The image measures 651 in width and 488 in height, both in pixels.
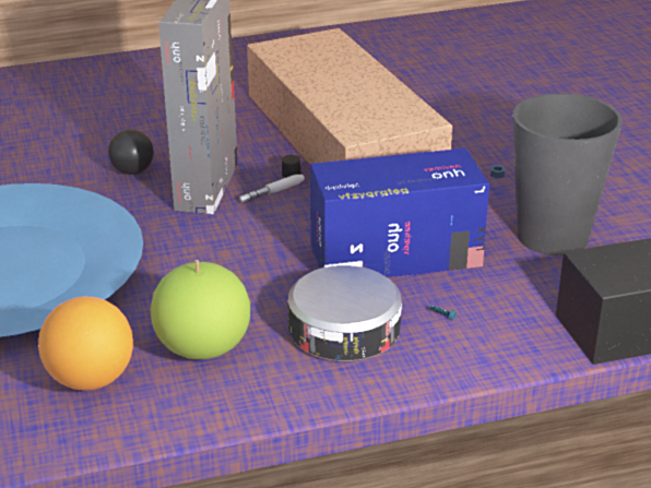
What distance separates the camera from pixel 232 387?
0.848 meters

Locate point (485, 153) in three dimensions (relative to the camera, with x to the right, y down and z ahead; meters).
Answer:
(0.154, -0.087, 1.144)

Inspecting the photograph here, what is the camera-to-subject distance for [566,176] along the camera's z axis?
3.090 ft

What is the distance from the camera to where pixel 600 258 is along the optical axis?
2.888ft

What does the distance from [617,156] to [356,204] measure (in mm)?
337

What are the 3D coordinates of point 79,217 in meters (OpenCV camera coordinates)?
(-0.216, -0.023, 1.026)

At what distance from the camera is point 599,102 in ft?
3.210

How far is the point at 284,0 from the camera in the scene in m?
1.385

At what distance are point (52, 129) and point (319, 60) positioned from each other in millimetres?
280

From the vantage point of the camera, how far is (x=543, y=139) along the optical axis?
92.8 centimetres

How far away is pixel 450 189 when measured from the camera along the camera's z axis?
0.932 metres

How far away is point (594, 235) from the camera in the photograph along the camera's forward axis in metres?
1.020

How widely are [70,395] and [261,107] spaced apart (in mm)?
474

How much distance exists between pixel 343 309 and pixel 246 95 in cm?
45.0

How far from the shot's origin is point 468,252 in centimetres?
96.8

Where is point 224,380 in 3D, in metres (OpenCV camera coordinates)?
(-0.073, 0.099, 0.854)
